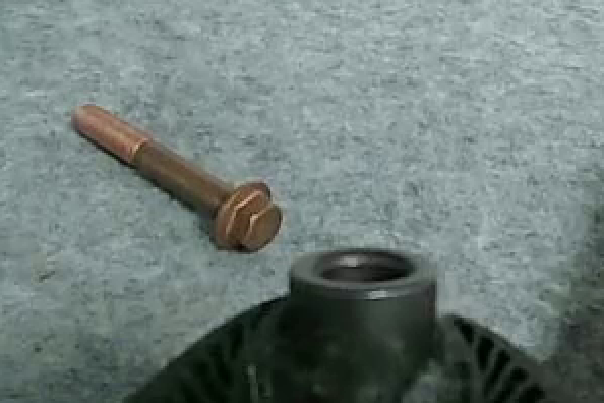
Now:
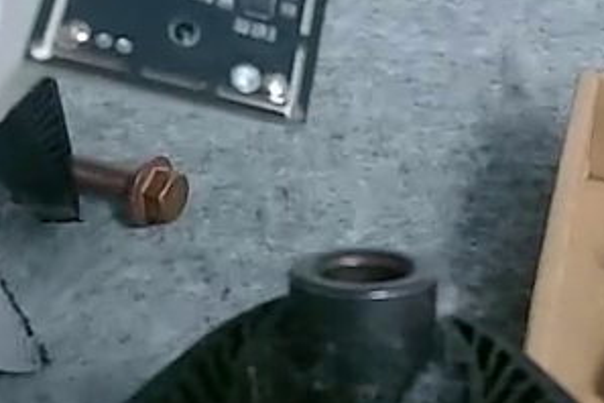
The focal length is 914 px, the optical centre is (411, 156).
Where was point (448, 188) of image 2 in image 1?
[575, 205]
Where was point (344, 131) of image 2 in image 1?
[475, 135]
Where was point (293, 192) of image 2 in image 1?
[423, 190]
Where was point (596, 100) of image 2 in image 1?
out of view
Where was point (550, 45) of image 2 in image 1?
out of view
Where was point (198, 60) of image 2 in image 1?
moved
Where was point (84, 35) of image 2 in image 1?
moved
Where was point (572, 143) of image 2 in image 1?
out of view
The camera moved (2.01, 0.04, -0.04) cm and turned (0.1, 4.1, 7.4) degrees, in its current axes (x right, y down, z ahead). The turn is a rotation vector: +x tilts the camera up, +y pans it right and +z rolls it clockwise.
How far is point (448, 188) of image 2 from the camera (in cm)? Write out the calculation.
Match in image 1: (575, 205)
Lens distortion: small
With the camera's turn undone = (575, 205) rotated by (-0.1, -4.1, -7.4) degrees = (513, 189)
Parallax in x = 513 - 448 = 65 px
Pixels from centre = 513 - 411 = 102 px
Depth = (focal length * move right - pixels from centre * move ahead) / parallax = (914 * 2.01 - 102 * (-0.04)) / 65 = (1837.14 - (-4.08)) / 65 = 1841.22 / 65 = 28.3 cm
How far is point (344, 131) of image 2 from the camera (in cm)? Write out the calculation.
Match in image 1: (475, 135)
Lens distortion: small
With the camera's turn undone = (475, 135) rotated by (-0.1, -4.1, -7.4) degrees = (407, 133)
Parallax in x = 407 - 344 = 63 px
Pixels from centre = 407 - 411 = -4 px
Depth = (focal length * move right - pixels from centre * move ahead) / parallax = (914 * 2.01 - (-4) * (-0.04)) / 63 = (1837.14 - 0.16) / 63 = 1836.98 / 63 = 29.2 cm
